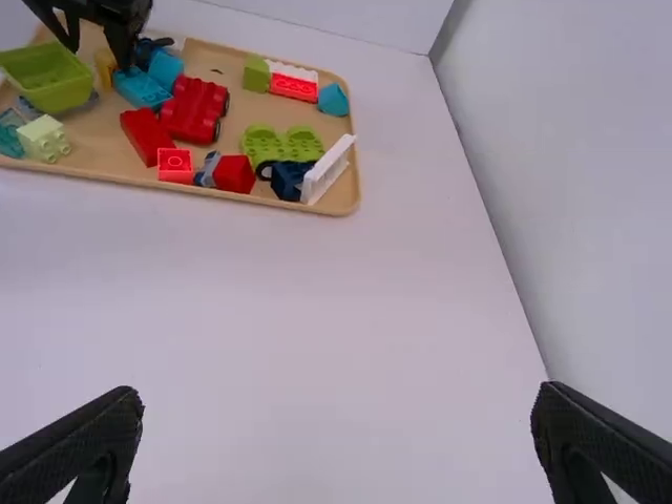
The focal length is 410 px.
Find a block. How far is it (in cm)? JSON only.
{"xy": [148, 137], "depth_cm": 41.4}
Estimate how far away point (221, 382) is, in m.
0.32
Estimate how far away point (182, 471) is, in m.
0.28
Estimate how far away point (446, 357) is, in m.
0.40
